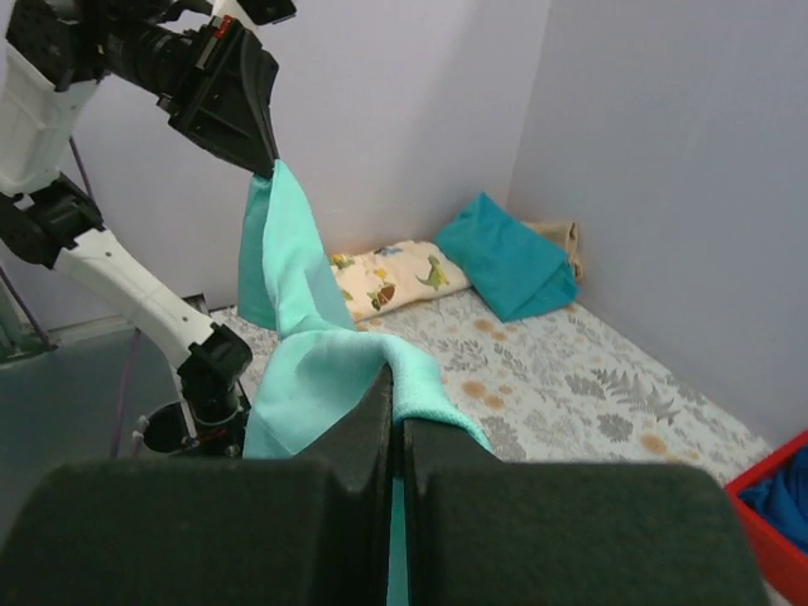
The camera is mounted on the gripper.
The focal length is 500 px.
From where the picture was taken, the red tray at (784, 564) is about 56.3 cm away.
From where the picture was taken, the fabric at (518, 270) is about 101.1 cm away.
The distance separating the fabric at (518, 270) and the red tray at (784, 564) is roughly 61.7 cm.
